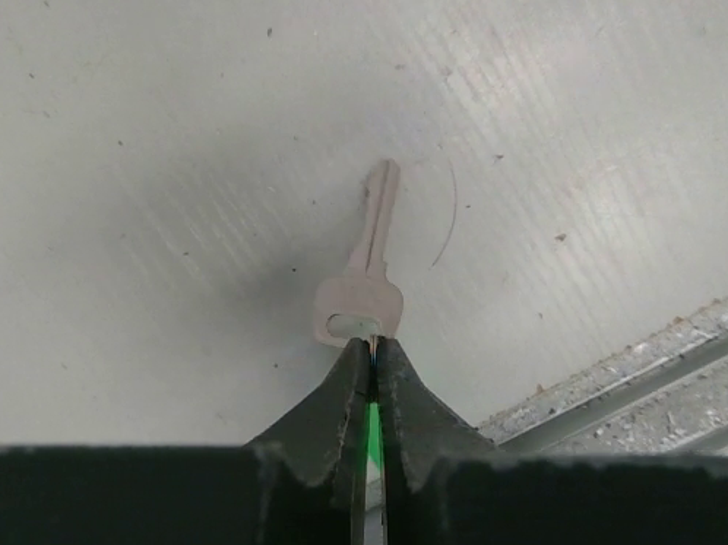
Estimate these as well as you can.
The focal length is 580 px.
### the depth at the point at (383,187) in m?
0.160 metres

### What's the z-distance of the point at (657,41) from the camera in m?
0.148 metres

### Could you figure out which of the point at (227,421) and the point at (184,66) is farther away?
the point at (227,421)

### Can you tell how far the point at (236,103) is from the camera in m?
0.158 metres

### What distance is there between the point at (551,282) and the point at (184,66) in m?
0.119 metres

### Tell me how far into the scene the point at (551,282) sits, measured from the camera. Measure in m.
0.165 metres

